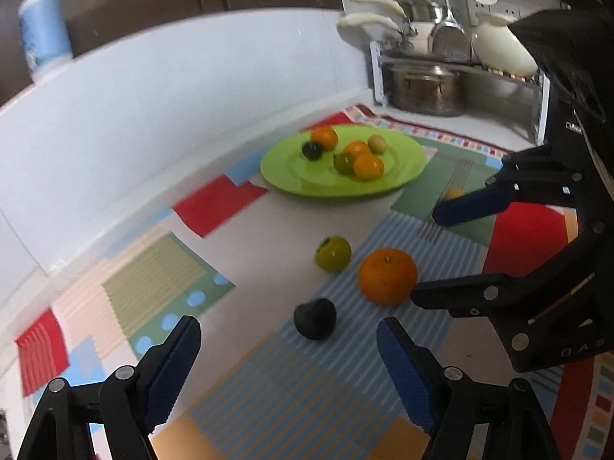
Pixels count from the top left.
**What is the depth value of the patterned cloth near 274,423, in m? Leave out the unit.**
0.132

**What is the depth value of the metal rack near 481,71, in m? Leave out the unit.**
0.321

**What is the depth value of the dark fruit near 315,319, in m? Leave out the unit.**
0.158

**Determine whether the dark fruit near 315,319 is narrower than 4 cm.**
Yes.

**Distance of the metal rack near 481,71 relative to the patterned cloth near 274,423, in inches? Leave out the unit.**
24.3

